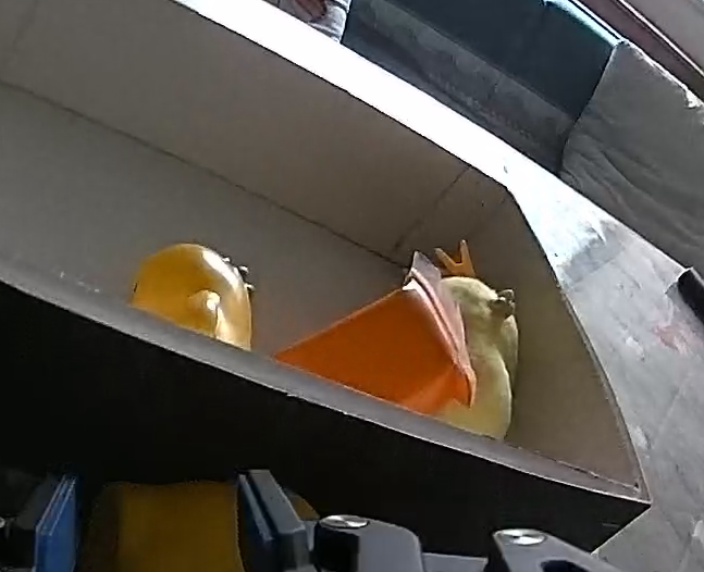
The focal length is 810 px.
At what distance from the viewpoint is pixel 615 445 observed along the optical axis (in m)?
0.290

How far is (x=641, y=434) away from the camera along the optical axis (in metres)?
0.478

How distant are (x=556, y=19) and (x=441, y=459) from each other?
1.969 m

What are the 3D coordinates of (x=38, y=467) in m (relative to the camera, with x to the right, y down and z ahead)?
(-0.083, 0.050, 0.202)

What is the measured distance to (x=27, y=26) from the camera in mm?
304

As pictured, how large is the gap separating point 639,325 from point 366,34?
1.421 m

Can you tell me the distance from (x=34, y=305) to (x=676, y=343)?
594mm

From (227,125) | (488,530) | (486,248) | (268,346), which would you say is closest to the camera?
(488,530)

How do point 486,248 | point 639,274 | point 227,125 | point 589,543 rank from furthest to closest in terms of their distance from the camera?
point 639,274 → point 486,248 → point 227,125 → point 589,543

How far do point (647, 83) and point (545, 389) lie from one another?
1.932 metres

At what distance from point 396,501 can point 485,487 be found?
0.027 m

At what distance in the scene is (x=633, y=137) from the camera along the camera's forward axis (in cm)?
206.3

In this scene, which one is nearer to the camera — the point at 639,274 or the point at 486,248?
the point at 486,248

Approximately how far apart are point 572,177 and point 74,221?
1.921 m

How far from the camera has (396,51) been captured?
6.343 feet

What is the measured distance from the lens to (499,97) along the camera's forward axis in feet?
6.703

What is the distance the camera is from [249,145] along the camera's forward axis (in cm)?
36.3

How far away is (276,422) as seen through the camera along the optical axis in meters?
0.195

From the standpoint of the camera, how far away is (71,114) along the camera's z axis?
0.334 m

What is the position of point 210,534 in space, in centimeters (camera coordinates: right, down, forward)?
(-3.1, 5.7, 17.7)

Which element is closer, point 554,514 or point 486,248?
point 554,514

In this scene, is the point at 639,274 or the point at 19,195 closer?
the point at 19,195

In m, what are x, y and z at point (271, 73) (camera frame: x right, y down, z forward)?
(-0.033, -0.092, 0.343)
